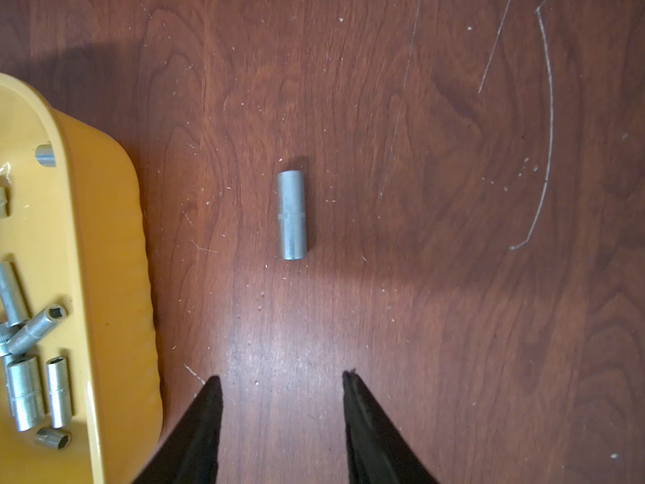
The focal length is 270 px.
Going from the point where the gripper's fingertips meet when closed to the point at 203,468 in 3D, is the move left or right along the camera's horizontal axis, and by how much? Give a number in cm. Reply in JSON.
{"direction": "left", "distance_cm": 2.2}

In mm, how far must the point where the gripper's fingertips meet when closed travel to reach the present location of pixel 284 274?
82

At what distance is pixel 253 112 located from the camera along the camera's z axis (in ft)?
0.539

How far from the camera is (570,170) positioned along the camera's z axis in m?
0.154

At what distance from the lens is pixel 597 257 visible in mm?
156

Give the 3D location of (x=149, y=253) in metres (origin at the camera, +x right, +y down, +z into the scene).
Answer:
(-0.121, 0.008, 0.177)

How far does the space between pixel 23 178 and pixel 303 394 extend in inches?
9.88

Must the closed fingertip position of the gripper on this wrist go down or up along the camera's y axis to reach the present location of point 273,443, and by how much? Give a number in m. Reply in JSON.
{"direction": "down", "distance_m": 0.074}

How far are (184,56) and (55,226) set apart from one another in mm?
148

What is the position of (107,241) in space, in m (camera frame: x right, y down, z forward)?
(-0.117, 0.000, 0.135)

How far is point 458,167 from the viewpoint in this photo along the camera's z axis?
15.7 centimetres

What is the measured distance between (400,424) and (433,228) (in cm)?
11.0

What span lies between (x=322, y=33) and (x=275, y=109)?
1.87 inches

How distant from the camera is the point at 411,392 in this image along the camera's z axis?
0.168 m

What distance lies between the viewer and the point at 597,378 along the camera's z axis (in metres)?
0.160

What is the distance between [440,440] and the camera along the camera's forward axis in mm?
168

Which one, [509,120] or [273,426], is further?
[273,426]

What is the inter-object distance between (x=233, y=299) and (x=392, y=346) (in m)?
0.102

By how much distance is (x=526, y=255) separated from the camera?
158 millimetres

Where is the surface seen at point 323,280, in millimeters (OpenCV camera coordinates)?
(-1, 22, 168)

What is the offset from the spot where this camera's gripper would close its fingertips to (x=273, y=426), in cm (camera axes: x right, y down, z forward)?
(-2.1, 6.3, 8.2)

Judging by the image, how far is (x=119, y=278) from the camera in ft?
0.467

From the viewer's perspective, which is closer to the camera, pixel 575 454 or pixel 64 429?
pixel 575 454

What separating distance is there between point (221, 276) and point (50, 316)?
0.138 meters
